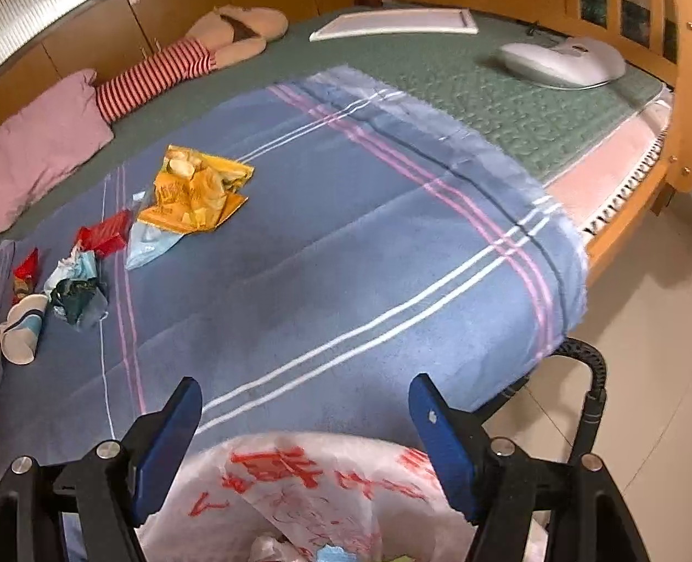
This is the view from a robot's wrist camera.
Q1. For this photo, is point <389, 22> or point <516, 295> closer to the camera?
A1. Point <516, 295>

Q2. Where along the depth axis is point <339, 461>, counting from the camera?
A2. ~0.145 meters

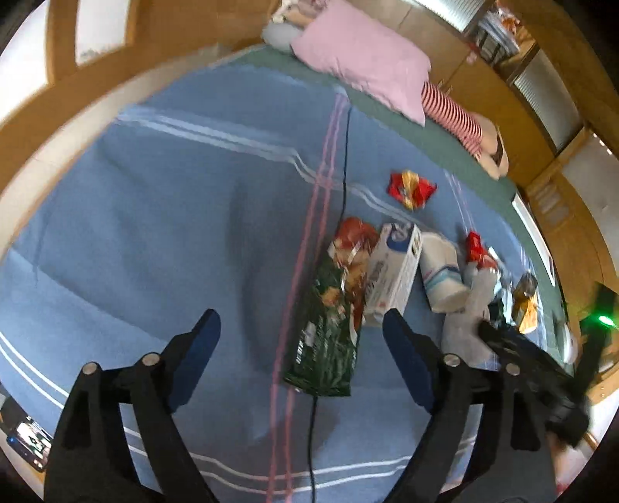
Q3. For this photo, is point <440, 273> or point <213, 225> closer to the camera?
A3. Point <213, 225>

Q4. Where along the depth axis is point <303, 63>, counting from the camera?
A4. ~0.565 meters

